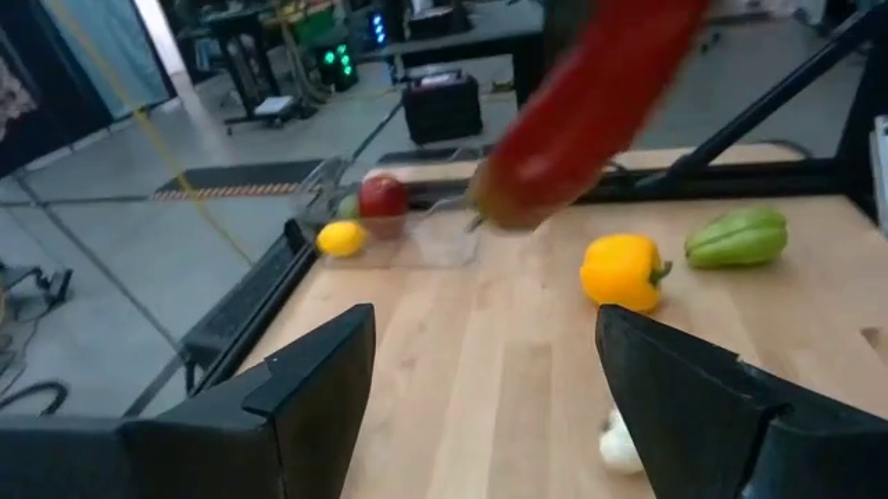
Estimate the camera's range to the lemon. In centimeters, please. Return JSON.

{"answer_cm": 62.4}

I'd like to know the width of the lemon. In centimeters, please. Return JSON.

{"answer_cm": 5.1}

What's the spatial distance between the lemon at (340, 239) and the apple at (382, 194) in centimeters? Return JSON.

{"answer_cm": 8.6}

